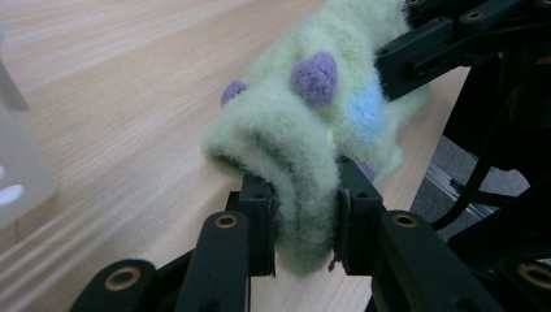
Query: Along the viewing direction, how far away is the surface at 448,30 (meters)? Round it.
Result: 0.11 meters
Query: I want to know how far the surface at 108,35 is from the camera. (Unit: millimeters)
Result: 165 millimeters
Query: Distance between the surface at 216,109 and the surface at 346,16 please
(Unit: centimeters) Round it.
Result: 9 centimeters
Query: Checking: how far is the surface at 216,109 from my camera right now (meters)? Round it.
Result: 0.17 meters
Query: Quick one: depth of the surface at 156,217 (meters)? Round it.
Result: 0.13 meters
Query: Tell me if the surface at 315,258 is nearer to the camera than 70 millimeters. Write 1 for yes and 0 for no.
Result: 0
